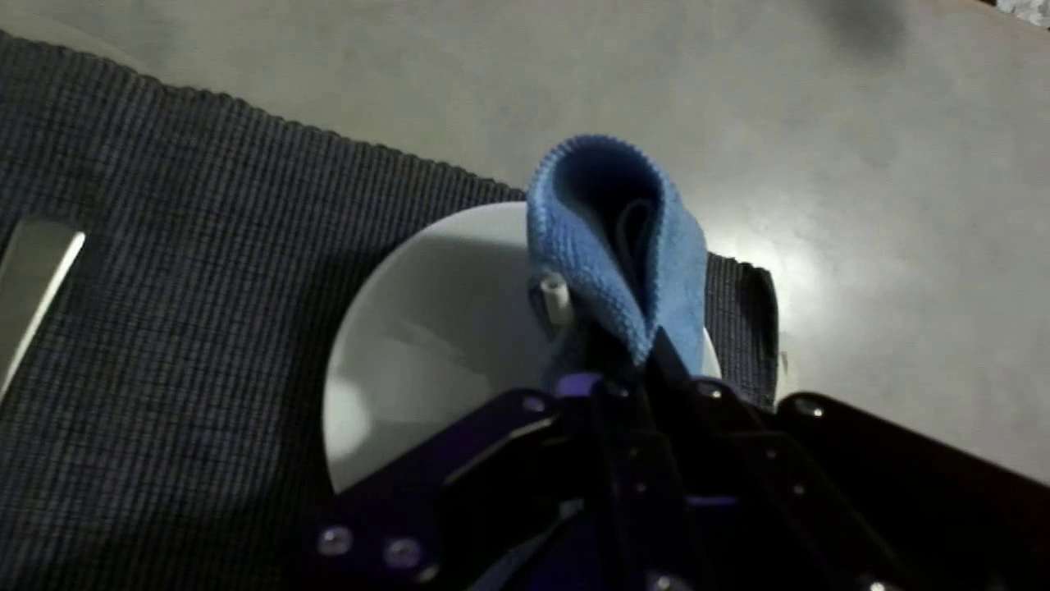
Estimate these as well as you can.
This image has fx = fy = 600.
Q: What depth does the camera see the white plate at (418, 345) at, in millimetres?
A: 191 mm from the camera.
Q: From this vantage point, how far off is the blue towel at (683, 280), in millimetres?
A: That's 159 mm.
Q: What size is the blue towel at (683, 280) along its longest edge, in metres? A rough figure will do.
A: around 0.06 m
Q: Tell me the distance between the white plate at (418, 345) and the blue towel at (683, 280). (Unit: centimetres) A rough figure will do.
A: approx 8 cm
